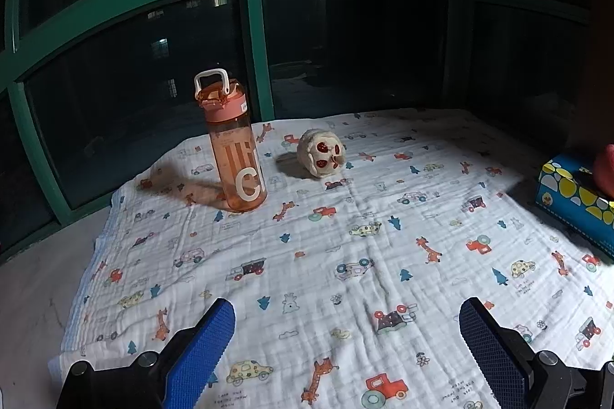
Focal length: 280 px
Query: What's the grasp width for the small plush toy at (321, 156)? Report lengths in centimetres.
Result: 8.0 cm
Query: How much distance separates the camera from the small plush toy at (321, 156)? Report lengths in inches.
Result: 19.0 in
